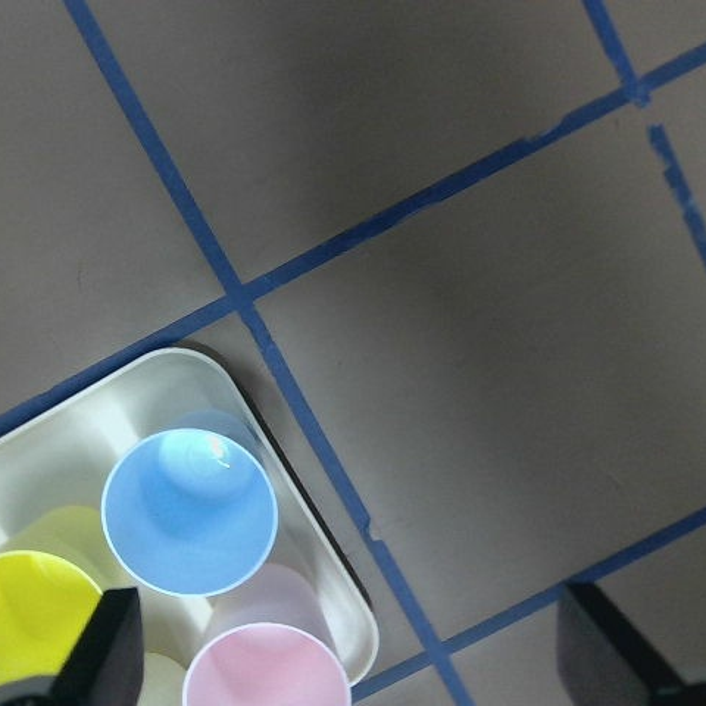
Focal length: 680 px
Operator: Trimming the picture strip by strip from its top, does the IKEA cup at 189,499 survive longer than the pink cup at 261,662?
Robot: no
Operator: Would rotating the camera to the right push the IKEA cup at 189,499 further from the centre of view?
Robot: yes
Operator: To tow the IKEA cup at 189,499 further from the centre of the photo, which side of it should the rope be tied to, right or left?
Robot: left
